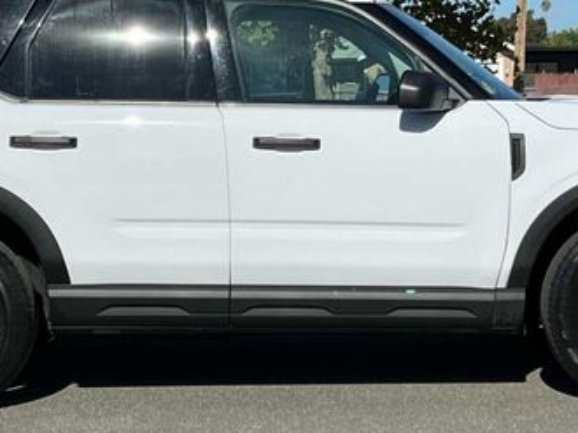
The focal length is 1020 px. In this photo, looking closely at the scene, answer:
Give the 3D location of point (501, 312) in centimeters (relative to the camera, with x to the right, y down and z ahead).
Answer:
(99, 45, 480)

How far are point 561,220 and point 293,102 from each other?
1.37m

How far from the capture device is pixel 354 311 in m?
4.74

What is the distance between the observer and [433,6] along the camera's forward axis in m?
20.6

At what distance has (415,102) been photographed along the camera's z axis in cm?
459

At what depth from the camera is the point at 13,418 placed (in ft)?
15.7

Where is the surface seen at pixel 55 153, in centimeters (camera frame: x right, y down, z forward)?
(-108, -29, 468)

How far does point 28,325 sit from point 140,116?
1112mm

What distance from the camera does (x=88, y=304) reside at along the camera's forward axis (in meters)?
4.77

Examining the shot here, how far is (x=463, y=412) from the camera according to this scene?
4.83m

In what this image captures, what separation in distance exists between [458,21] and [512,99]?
16742mm

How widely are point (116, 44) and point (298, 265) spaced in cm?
135

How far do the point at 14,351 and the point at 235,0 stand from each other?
1.96m

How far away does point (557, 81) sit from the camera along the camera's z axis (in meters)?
35.3

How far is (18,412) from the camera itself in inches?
191

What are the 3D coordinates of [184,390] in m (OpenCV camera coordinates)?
(-0.53, 0.87, 5.22)

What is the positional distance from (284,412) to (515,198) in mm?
1469

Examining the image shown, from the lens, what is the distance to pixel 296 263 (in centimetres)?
472
